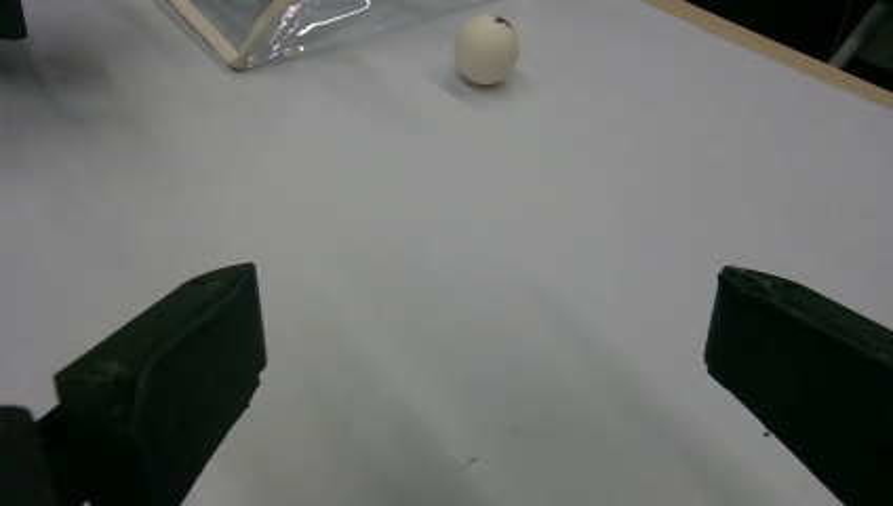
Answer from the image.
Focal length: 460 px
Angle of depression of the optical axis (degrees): 51°
